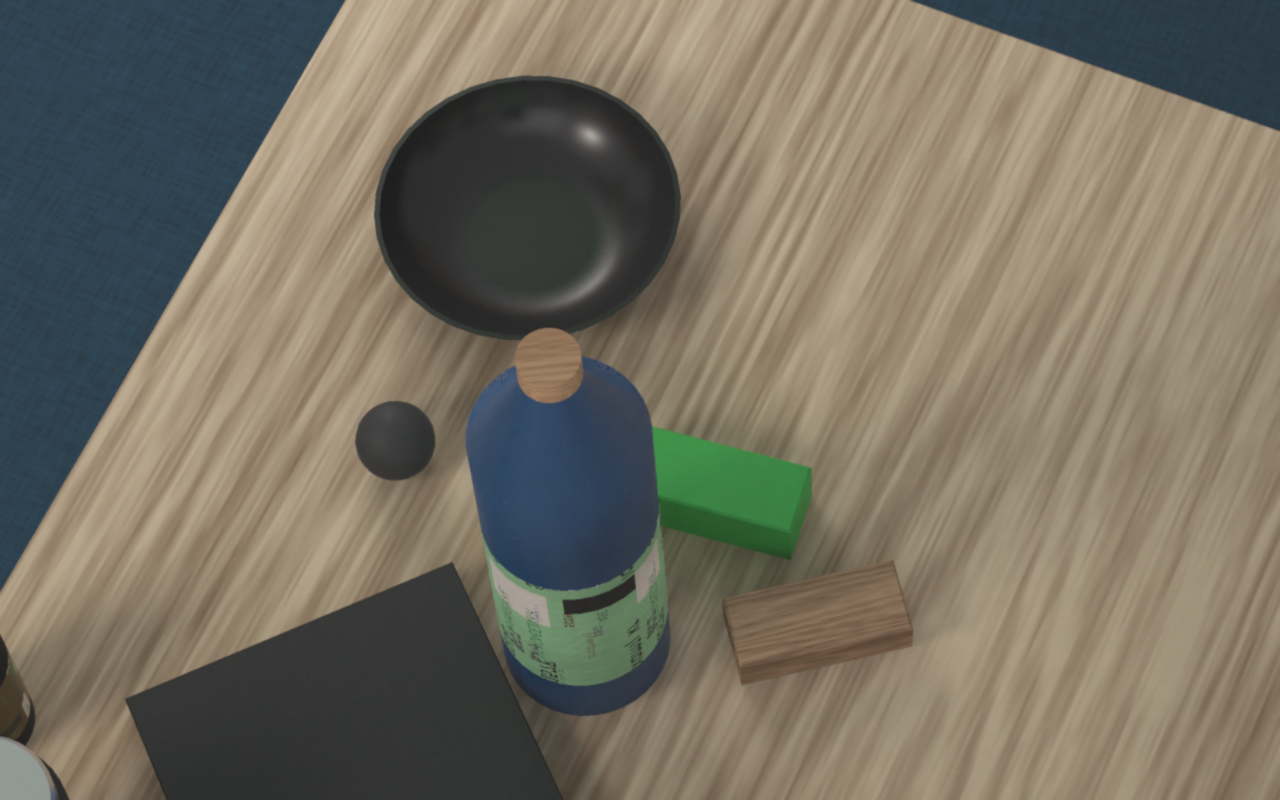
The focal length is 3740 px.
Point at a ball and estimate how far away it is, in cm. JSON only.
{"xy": [395, 440], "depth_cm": 197.3}
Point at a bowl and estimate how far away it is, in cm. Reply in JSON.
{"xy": [527, 207], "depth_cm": 207.8}
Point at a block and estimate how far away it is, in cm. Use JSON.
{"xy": [730, 493], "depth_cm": 195.6}
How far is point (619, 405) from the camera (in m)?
1.730
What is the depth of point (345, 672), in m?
1.934
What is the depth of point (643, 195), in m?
2.065
